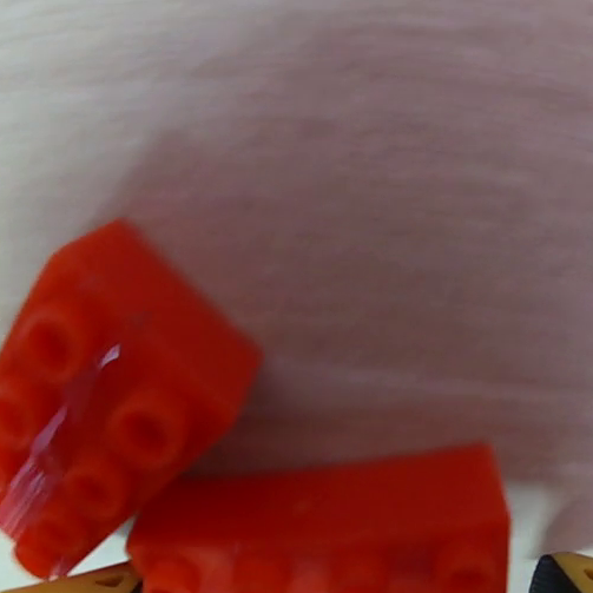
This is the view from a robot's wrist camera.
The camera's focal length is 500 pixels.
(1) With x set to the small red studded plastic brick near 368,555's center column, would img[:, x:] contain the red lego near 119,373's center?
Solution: No
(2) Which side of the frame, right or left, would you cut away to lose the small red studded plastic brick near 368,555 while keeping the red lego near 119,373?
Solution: Right
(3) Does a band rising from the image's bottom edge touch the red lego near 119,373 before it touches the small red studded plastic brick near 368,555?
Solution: No
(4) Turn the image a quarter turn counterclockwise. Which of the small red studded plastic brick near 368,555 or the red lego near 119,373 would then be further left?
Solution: The red lego
